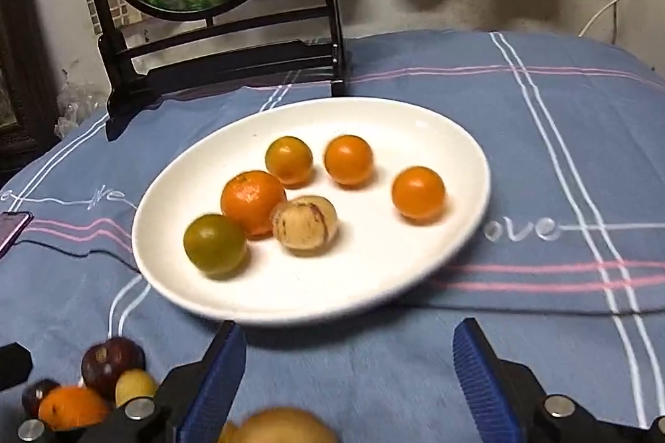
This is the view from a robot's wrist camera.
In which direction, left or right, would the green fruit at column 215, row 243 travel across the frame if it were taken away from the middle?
left
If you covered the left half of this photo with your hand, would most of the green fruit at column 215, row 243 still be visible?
no
